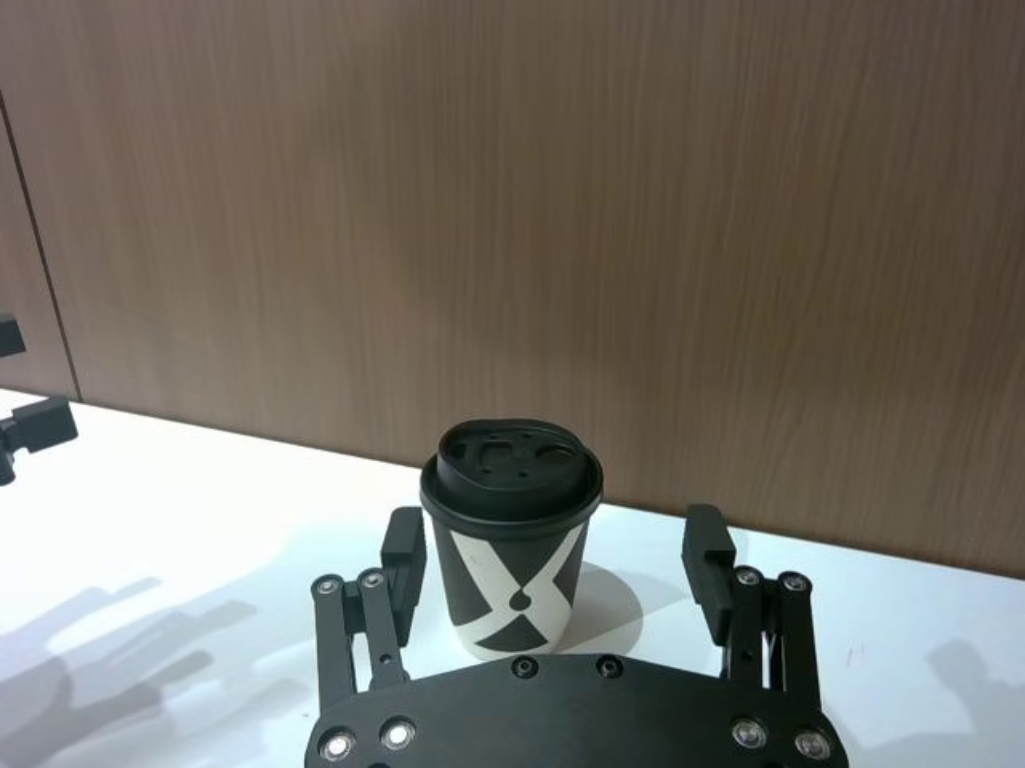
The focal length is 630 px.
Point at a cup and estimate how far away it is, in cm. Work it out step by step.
Position in the image: (510, 487)
Opposite edges: (436, 539), (585, 539)
Size in the image = 585 - 436 = 149 px
True size ≈ 7.1 cm
Distance = focal length · true size / size in the image = 630 · 7.1 / 149 = 30.0 cm
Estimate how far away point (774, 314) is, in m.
0.380
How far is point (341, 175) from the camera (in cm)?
43.9
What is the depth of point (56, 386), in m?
0.631
